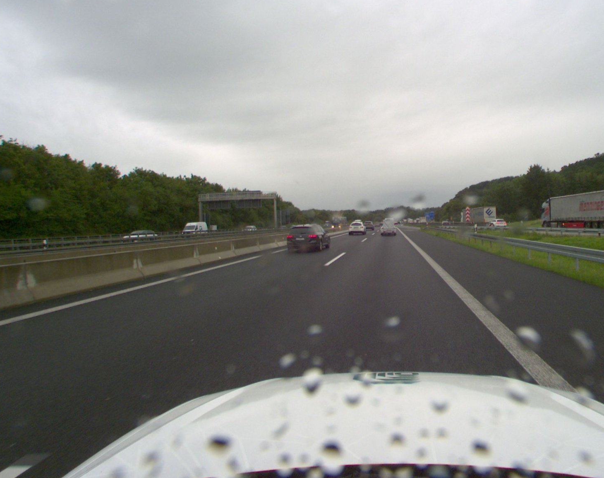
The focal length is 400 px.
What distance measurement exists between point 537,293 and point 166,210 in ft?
267

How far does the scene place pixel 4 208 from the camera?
51.8 meters

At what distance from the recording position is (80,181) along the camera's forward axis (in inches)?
2635

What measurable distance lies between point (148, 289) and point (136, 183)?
72.1 m

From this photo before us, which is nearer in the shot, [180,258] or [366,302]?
[366,302]

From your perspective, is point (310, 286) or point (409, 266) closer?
point (310, 286)

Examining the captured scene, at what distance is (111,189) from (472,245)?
70.3 meters

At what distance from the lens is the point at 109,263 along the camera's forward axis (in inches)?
465

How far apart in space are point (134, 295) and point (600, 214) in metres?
42.4

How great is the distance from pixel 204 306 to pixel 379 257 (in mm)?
10508

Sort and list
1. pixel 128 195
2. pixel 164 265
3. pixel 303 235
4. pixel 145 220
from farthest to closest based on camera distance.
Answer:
pixel 145 220 > pixel 128 195 > pixel 303 235 > pixel 164 265

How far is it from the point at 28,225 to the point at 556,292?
6123cm

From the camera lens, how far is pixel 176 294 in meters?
9.75

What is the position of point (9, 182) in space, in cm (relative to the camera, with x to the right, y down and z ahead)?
(-3197, -650, 5266)

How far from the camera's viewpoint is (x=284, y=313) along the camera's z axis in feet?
23.4

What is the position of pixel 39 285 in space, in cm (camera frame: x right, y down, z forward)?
(-529, 92, 972)

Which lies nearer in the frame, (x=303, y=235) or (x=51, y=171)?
(x=303, y=235)

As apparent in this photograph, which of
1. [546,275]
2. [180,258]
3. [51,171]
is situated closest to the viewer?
[546,275]

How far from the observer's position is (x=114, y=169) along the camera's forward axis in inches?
3068

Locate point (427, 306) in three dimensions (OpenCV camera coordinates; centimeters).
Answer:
(229, 119, 693)

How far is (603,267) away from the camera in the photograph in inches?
414

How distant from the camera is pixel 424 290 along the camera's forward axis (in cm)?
846

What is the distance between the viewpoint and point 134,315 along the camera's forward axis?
25.2 ft
